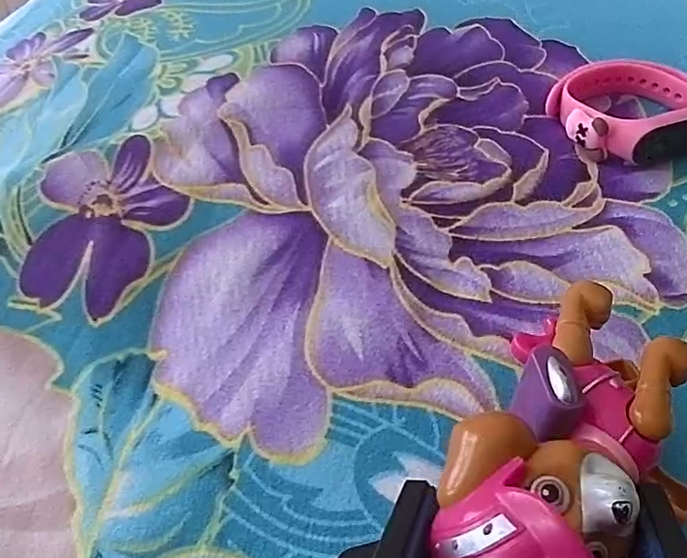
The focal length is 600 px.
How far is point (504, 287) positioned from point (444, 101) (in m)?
0.090

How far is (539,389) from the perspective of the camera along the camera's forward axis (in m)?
0.112

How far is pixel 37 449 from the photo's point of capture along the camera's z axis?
15.0cm

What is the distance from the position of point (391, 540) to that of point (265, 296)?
92 millimetres

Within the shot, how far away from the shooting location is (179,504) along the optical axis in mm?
136

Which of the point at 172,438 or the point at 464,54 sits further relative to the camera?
the point at 464,54

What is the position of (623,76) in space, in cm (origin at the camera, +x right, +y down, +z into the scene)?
(10.7, -8.5, 21.1)

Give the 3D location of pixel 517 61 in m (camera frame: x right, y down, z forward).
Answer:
(0.068, -0.094, 0.233)

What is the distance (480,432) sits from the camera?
4.05 inches

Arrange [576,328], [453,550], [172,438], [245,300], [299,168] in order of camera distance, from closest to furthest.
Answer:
[453,550]
[576,328]
[172,438]
[245,300]
[299,168]

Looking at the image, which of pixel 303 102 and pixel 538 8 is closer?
pixel 303 102

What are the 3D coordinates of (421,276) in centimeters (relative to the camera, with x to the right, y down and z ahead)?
(2.3, -0.1, 17.1)

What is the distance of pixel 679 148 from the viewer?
7.44 inches

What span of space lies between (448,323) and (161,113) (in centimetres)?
14.9

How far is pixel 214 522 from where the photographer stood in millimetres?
133

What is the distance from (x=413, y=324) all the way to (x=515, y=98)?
111 mm

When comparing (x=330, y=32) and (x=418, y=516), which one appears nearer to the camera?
(x=418, y=516)

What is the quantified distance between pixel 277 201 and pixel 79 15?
226 mm

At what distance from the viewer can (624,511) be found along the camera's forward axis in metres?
0.089

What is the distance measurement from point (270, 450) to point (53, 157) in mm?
149

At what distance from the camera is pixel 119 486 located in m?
0.141

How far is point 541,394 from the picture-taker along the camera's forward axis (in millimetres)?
111

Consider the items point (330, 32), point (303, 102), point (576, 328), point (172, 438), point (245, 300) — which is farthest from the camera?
point (330, 32)
